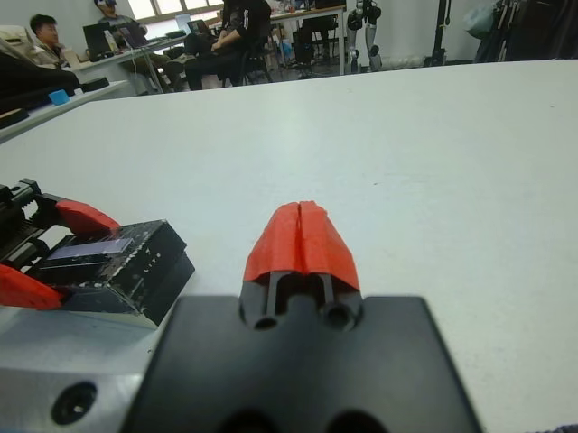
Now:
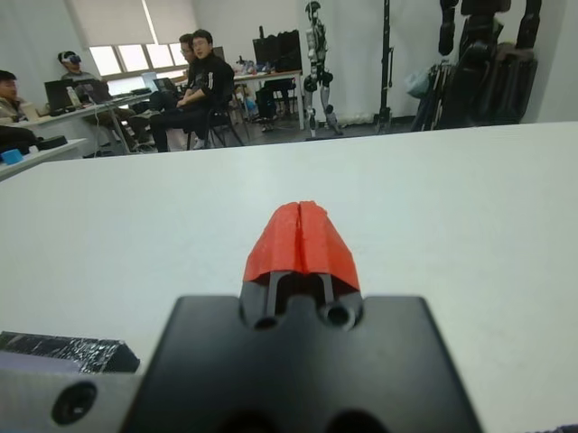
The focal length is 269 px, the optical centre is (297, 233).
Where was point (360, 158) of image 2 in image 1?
[414, 90]
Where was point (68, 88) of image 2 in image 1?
[105, 32]
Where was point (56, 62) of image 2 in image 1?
[92, 6]
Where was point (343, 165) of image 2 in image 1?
[394, 97]
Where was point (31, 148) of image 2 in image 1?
[76, 90]
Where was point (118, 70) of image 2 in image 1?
[153, 13]
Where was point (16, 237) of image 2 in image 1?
[68, 165]
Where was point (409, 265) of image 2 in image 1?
[470, 193]
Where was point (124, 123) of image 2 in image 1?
[160, 70]
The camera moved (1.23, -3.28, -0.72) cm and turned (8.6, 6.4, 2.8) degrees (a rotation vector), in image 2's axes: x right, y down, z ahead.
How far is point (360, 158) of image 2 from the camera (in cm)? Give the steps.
Same point in image 1: (414, 90)
Lens distortion: small
Without the rotation = (414, 90) rotated by (-8.6, -6.4, -2.8) degrees = (368, 138)
Parallax in y = 138 - 158 = -20 px
Pixels from centre = 138 - 233 = -95 px
Depth = (focal length × move down - pixels from centre × move ahead) / parallax = (269 × (-3.28) - (-95) × (-0.72)) / (-20) = (-882.32 - 68.4) / (-20) = -950.72 / (-20) = 47.5 cm
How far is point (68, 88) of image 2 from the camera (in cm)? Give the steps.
Same point in image 1: (105, 32)
Lens distortion: too large to triangulate
Depth ≈ 213.3 cm
